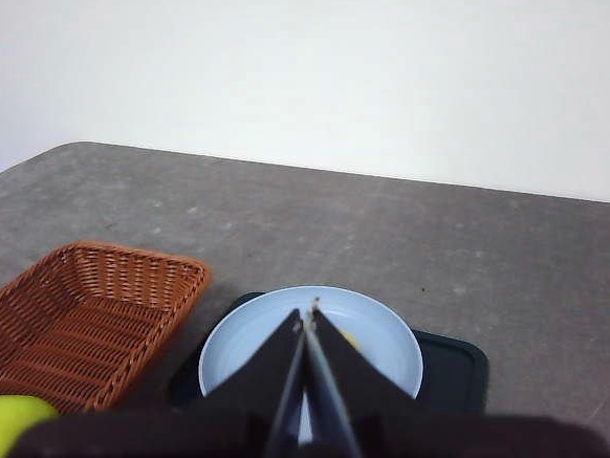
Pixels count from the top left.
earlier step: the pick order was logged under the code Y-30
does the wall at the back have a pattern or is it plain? plain
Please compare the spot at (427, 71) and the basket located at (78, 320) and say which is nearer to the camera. the basket located at (78, 320)
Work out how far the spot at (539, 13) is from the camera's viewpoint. approximately 60.9 cm
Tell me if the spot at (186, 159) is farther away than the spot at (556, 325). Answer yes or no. yes
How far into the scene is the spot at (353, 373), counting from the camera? approximately 9.2 cm
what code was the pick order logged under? Y-30
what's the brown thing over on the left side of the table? a woven basket
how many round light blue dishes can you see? just one
